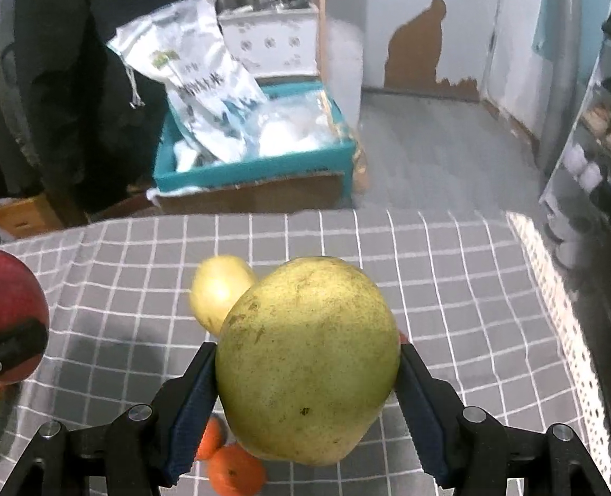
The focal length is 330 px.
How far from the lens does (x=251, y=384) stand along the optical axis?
0.294ft

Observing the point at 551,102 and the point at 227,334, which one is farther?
the point at 551,102

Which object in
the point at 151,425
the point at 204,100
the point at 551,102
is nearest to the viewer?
the point at 151,425

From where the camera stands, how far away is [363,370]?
0.091 meters

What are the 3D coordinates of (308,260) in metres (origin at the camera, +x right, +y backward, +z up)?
(0.001, -0.115, -0.005)

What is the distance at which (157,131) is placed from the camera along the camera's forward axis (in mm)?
611

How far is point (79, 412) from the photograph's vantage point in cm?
23.3

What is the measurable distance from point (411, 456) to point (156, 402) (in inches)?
9.47

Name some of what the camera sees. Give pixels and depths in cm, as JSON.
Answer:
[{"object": "large yellow-green pear", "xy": [307, 359], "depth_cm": 8.9}]

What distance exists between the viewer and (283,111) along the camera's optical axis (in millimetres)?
535

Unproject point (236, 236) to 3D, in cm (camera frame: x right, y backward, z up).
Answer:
(-8.0, -37.0, 1.4)

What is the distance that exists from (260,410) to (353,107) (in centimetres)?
119.8

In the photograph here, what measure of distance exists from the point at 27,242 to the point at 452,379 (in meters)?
0.608

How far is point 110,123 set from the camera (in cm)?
58.4

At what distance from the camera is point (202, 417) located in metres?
0.086

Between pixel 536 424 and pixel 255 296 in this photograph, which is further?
pixel 536 424

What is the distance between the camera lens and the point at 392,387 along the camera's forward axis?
10.0 cm

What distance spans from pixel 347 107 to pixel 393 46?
0.596 metres
